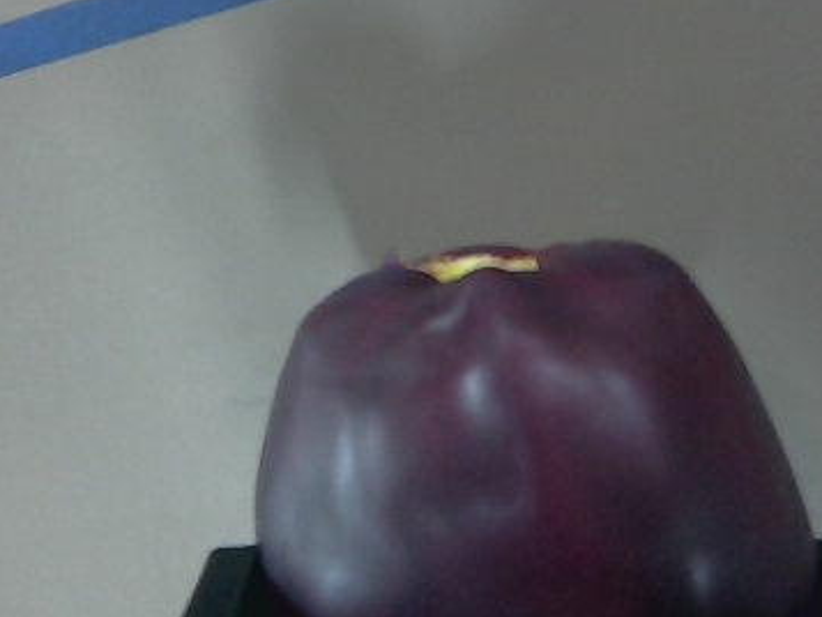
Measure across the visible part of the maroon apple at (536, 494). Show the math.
Physical size ≈ 7.1 cm
Edges: (259, 494), (797, 494)
Size in the image = 797 - 259 = 538 px
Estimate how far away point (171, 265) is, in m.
0.219
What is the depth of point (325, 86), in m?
0.204
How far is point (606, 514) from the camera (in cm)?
12.3
